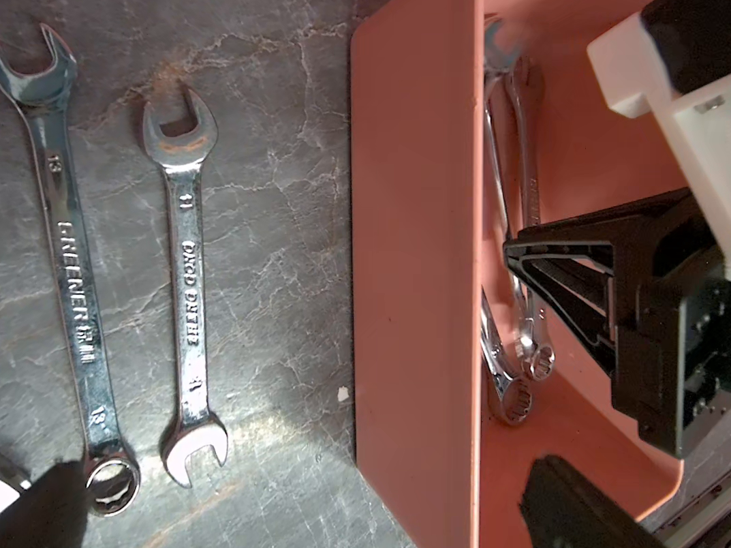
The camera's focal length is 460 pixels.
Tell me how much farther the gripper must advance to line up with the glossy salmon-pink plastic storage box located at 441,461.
5.2 cm along the approach axis.
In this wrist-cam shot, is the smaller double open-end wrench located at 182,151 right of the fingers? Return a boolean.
false
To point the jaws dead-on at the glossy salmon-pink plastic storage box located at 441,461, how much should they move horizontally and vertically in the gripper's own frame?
Go 5.0 cm right and 6.3 cm down.
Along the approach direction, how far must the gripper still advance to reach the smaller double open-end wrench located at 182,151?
Looks like 10.9 cm.
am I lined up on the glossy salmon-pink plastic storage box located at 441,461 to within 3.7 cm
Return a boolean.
false
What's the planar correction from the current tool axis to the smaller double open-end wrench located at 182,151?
It's 4.9 cm left and 3.0 cm up.
